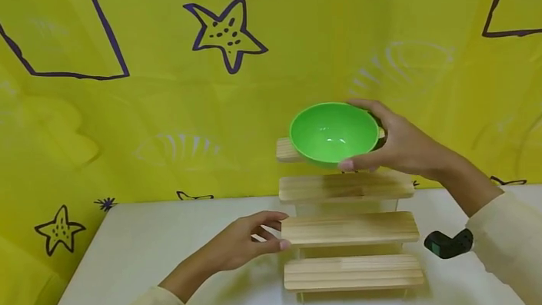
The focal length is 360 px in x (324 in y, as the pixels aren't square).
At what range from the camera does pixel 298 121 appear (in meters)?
0.49

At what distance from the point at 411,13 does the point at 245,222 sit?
37.2 cm

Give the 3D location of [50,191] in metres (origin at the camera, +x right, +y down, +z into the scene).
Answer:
(-0.392, 0.079, 0.662)

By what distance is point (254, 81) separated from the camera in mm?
534

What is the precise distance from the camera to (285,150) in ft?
1.82

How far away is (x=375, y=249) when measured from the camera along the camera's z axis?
2.071 feet

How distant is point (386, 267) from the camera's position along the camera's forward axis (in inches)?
19.82

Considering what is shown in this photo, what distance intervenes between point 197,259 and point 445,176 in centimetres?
32.2

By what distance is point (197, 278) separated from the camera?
1.498 ft

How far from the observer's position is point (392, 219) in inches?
21.00

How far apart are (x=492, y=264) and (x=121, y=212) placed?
66.3cm

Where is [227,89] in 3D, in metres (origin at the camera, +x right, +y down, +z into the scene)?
(-0.062, -0.101, 0.540)

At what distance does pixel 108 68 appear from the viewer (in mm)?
519

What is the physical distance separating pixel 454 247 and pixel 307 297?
0.25 meters

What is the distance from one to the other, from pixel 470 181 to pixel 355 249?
0.31 metres

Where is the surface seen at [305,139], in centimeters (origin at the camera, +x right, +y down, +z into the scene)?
(4.6, -1.9, 48.9)

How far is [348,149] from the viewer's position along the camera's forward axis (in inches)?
19.01

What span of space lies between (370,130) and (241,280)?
34.2cm
